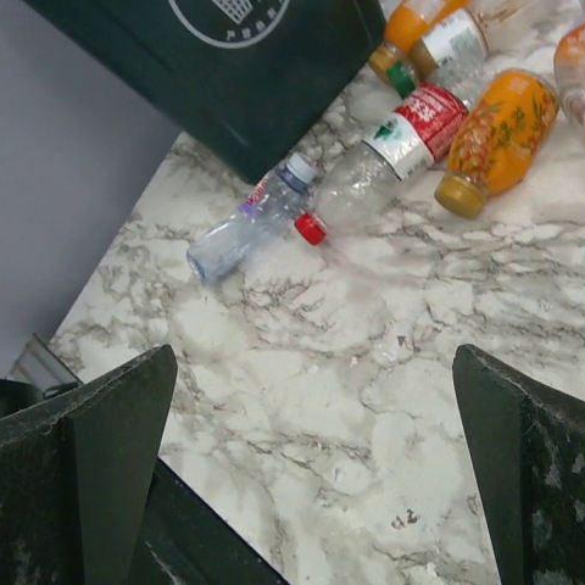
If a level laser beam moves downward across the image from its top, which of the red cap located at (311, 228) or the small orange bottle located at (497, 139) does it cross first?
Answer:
the small orange bottle
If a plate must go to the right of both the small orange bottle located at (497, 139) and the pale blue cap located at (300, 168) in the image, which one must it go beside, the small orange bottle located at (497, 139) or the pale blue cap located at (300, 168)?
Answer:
the small orange bottle
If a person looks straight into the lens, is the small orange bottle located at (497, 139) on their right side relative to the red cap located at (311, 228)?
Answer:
no
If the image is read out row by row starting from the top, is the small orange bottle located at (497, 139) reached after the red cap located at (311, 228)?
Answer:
no
